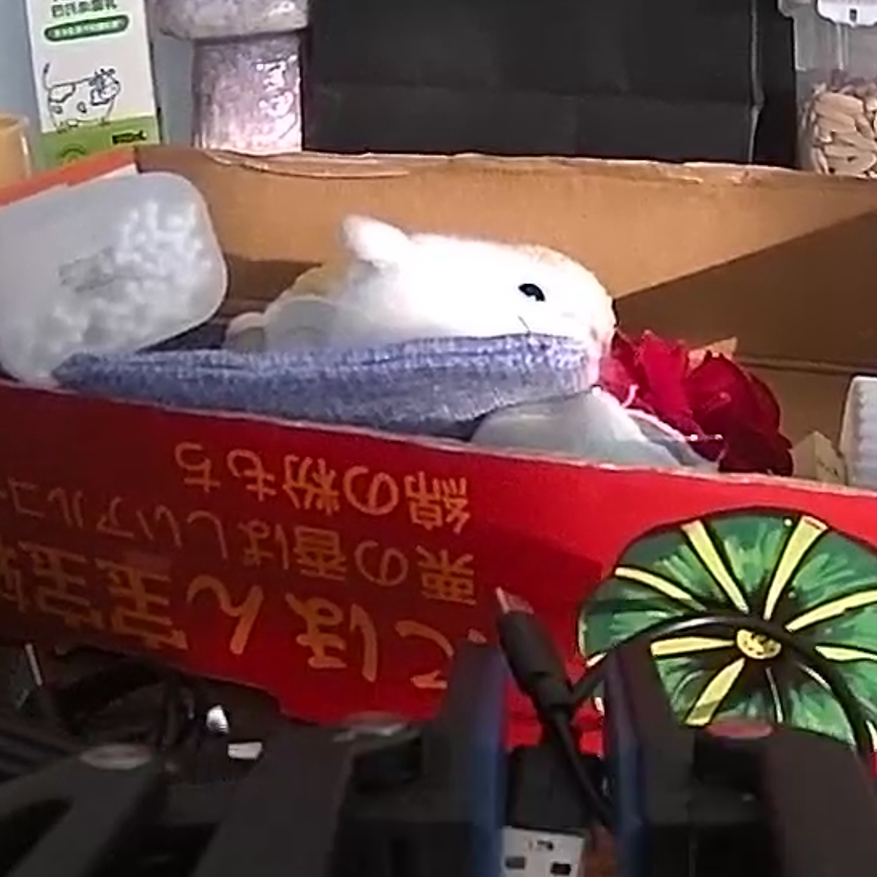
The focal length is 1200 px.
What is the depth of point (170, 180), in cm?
29.0
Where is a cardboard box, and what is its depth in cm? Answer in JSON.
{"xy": [305, 563], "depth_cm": 21.5}
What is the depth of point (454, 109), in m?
0.631
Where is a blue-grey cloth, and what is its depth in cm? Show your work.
Position in the image: (430, 388)
Opposite edges: (128, 400), (597, 380)
Apparent size = sqrt((597 - 128)**2 + (400 - 380)**2) = 469 px
Real size ~ 8.8 cm
Depth = focal length * real size / apparent size = 1200 * 8.8 / 469 = 22.5 cm
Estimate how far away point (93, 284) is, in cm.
27.9
